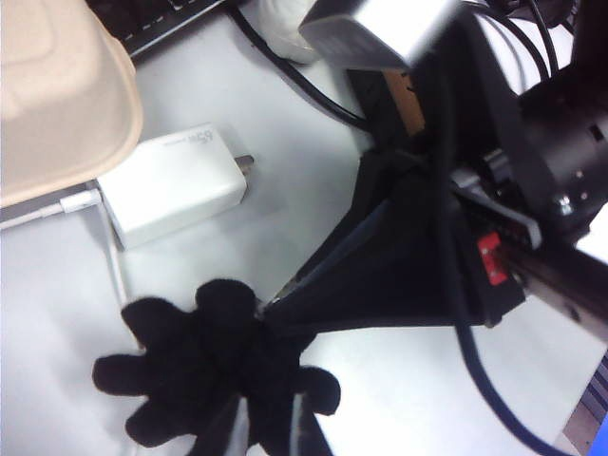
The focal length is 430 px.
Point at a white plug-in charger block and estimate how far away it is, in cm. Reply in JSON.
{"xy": [180, 178], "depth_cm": 21.8}
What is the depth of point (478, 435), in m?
0.25
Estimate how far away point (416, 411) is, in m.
0.25
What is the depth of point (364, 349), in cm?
25.0
